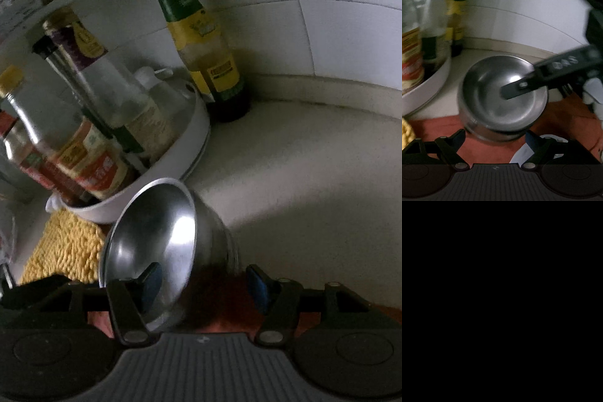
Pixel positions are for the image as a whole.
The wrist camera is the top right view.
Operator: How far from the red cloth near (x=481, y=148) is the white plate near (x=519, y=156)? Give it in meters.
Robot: About 0.063 meters
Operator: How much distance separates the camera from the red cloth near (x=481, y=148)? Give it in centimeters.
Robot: About 17.5 centimeters
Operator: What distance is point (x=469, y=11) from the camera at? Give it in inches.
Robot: About 11.2 inches
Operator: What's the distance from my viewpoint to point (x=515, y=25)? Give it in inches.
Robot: About 14.6 inches
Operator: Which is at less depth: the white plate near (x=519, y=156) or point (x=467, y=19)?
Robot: The white plate near (x=519, y=156)
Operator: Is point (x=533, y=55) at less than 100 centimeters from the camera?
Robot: Yes
